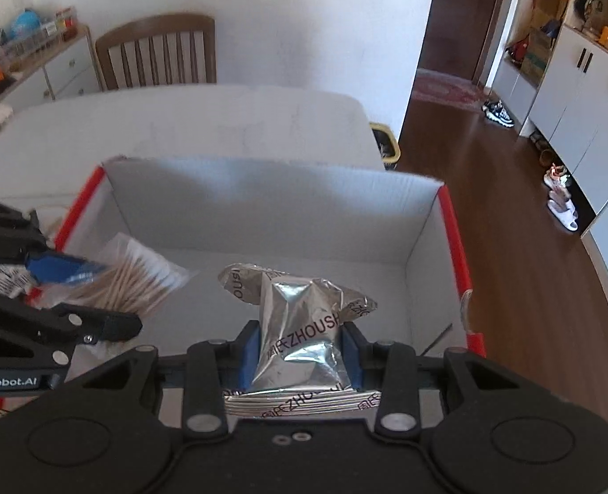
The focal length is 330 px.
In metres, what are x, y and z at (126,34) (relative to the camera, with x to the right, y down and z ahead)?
(-0.682, -0.817, 0.924)

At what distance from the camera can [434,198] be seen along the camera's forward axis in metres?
0.241

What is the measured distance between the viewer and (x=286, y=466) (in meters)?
0.046

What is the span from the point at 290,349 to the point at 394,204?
0.165 meters

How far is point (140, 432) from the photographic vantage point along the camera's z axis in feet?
0.161

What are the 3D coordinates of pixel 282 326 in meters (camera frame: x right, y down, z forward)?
(-0.008, 0.030, 0.120)

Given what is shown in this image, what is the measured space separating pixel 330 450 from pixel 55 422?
0.182ft

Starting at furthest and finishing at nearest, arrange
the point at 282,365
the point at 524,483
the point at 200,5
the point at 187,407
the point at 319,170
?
the point at 200,5 > the point at 319,170 > the point at 282,365 > the point at 187,407 > the point at 524,483

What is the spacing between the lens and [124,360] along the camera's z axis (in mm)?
77

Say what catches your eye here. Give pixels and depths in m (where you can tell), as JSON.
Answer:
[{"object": "box", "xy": [266, 209]}, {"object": "wooden chair", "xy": [157, 54]}, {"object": "cotton swabs", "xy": [137, 281]}, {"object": "crumpled silver foil packet", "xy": [299, 329], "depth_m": 0.120}, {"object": "bin", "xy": [384, 142]}]

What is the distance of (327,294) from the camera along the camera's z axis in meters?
0.128

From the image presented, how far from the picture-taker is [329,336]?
0.391 ft

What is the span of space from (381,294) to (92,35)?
1338 mm

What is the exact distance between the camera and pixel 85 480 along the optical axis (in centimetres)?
3.4

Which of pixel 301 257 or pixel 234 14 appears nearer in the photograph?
pixel 301 257

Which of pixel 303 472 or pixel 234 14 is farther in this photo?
pixel 234 14

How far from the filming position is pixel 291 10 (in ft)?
3.527

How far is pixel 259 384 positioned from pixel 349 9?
1423 millimetres
